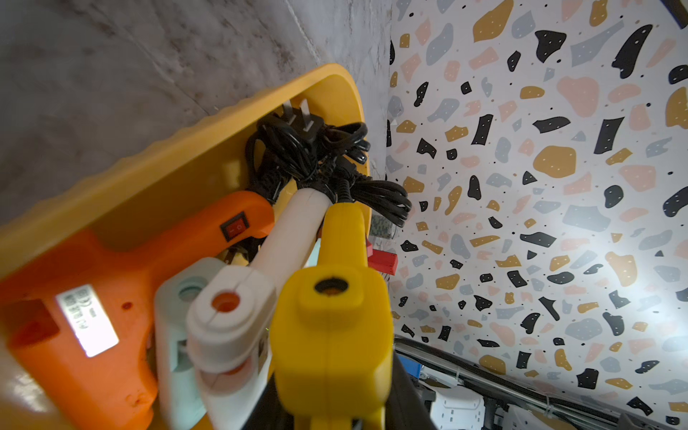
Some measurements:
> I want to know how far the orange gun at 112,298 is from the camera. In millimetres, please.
94 mm
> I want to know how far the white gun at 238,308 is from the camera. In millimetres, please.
78 mm
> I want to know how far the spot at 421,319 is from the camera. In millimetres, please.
702 mm
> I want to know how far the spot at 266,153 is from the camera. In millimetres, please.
149 mm
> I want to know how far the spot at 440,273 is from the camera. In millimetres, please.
618 mm
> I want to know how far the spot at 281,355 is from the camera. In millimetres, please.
52 mm
